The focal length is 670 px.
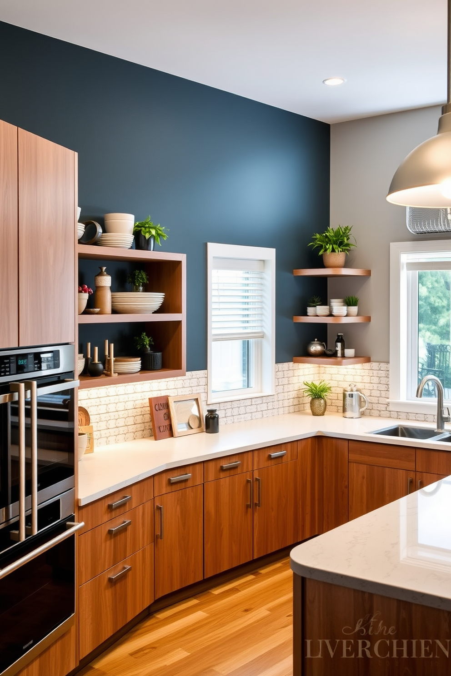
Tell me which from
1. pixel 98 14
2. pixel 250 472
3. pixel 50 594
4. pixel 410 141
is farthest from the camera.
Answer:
pixel 410 141

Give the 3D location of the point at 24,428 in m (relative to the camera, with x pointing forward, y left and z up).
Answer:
(2.49, 0.74, -0.34)

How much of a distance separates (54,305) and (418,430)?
2990mm

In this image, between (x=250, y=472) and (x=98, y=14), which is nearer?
(x=98, y=14)

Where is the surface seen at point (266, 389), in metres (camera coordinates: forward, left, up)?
(5.04, -0.31, -0.38)

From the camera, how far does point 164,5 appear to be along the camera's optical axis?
10.5ft

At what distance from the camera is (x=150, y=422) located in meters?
4.20

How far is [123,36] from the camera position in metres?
3.57

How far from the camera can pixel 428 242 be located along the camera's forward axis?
4.89 metres

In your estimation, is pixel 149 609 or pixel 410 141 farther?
pixel 410 141

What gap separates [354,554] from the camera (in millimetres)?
2057

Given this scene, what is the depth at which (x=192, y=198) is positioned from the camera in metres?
4.39

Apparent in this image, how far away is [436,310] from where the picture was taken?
16.4 feet

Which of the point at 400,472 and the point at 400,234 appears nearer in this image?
the point at 400,472

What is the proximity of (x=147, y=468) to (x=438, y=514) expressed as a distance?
1.54 metres

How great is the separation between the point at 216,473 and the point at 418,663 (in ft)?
7.03

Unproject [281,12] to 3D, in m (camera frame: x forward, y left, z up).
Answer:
(3.28, -0.27, 1.59)

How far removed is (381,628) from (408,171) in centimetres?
128

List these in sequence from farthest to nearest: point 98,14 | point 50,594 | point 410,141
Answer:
point 410,141 → point 98,14 → point 50,594

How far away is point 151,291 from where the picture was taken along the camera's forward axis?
4125 mm

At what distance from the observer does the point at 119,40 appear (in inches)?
143

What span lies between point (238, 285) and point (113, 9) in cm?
209

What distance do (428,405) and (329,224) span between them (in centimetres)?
167
